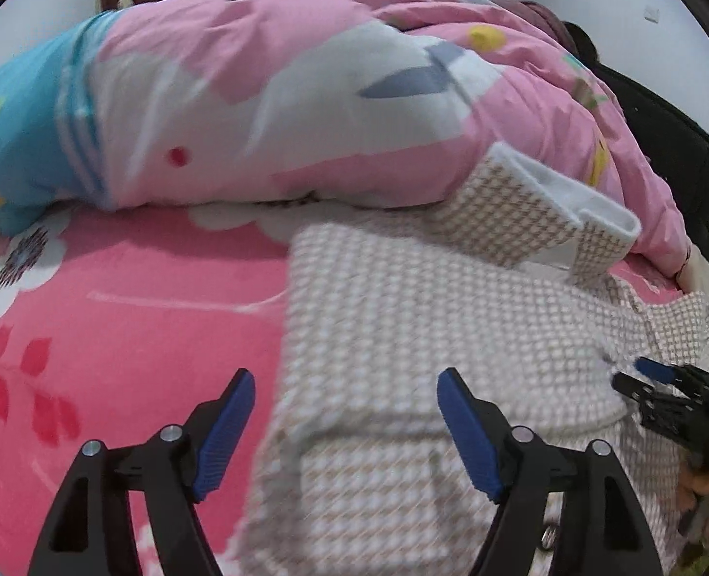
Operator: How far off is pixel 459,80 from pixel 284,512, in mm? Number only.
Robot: 371
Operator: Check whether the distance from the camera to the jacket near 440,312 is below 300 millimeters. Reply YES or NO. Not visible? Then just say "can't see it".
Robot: YES
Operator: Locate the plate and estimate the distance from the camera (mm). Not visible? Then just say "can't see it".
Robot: can't see it
